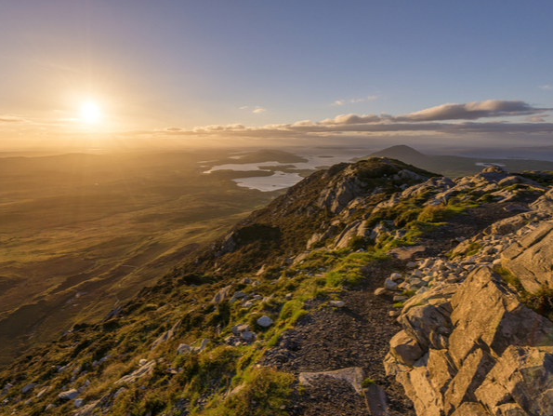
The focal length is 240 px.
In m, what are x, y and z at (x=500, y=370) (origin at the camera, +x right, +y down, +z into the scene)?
(5.54, 4.05, 6.11)

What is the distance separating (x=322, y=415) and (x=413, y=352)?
3.80 meters

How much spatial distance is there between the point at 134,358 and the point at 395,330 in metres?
16.9

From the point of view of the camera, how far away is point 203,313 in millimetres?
17316

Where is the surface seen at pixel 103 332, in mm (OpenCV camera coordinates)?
(-17145, 12392, 23049)

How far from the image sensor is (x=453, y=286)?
10.5m

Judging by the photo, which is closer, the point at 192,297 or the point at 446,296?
the point at 446,296

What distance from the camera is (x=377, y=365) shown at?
29.5 feet

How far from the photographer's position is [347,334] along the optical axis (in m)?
10.7

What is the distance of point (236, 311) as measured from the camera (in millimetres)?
15642

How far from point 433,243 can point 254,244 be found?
3085 centimetres

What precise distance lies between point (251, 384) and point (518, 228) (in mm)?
17759

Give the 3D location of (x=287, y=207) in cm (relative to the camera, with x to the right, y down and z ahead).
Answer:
(286, -4, 6540)

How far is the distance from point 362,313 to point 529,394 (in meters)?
6.80

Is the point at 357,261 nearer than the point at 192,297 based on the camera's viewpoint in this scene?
Yes

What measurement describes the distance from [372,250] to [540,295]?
1347 cm

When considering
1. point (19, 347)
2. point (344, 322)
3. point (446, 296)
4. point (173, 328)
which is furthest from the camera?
point (19, 347)

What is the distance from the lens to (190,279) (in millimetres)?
33059

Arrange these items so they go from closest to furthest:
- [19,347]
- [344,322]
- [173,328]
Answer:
1. [344,322]
2. [173,328]
3. [19,347]

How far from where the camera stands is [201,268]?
50271 mm

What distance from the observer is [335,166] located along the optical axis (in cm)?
7838

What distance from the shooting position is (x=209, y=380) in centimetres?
997

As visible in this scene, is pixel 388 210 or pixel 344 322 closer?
pixel 344 322
